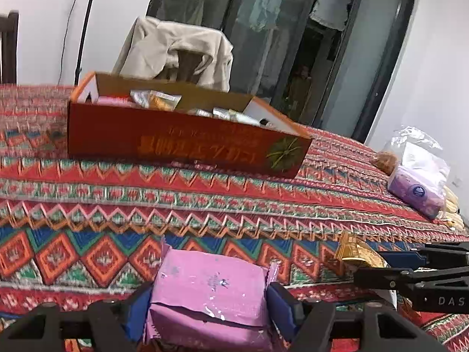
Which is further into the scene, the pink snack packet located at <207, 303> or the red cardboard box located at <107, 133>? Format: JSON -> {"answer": "red cardboard box"}
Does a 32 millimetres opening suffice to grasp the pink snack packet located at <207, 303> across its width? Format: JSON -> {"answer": false}
